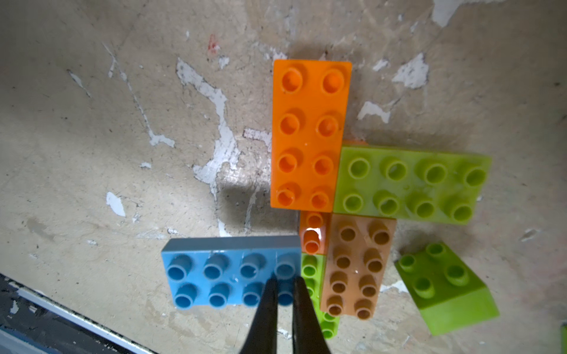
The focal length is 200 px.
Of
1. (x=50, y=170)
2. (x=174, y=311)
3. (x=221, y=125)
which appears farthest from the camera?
(x=174, y=311)

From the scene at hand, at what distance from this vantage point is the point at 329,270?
11.2cm

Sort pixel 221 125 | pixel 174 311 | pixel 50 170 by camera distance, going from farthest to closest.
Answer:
pixel 174 311 > pixel 50 170 > pixel 221 125

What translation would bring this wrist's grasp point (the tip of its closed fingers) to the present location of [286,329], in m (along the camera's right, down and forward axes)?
(0.002, 0.063, 0.063)

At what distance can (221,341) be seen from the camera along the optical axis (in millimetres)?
171

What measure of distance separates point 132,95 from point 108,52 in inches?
0.85

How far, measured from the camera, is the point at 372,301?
0.379ft

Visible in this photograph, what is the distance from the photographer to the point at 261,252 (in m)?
0.089

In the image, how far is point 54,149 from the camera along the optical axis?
12.7cm

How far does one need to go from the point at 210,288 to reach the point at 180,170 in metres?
0.066

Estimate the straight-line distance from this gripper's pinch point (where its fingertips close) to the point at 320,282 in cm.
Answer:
4.0

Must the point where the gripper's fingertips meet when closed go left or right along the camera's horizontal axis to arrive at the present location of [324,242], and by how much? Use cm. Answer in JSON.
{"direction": "right", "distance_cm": 2.4}

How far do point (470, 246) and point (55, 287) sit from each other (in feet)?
1.033

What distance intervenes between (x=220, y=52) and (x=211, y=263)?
0.095 meters

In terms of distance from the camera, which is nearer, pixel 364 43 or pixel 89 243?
pixel 364 43

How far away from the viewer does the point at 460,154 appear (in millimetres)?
87

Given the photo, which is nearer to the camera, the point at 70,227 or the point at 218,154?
the point at 218,154

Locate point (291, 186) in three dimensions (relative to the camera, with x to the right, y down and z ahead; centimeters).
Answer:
(0.4, 0.5, 9.6)

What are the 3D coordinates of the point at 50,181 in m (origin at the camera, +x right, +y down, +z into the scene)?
(-0.158, 0.003, 0.135)

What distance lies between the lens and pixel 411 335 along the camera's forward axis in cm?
14.7

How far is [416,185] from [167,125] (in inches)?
5.26

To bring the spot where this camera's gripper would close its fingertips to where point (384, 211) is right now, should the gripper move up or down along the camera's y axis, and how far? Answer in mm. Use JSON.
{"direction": "up", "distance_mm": 35}

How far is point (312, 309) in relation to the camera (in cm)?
7.4

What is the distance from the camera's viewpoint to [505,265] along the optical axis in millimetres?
121

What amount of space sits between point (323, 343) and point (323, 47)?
110 mm

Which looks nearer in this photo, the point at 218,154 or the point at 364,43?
the point at 364,43

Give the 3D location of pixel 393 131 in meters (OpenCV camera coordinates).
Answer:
(0.058, -0.021, 0.104)
